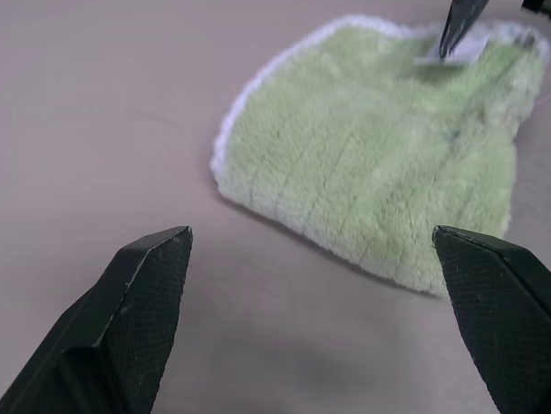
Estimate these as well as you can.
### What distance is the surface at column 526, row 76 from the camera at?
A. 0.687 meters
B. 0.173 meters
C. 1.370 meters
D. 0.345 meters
B.

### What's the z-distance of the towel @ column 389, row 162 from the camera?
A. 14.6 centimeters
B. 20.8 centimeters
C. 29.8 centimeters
A.

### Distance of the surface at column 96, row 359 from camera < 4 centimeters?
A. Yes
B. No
B.

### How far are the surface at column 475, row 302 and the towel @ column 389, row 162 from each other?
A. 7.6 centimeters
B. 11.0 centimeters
A.

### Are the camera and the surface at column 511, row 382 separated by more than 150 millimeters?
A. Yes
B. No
B.

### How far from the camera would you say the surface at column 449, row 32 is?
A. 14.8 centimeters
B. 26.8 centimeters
A.

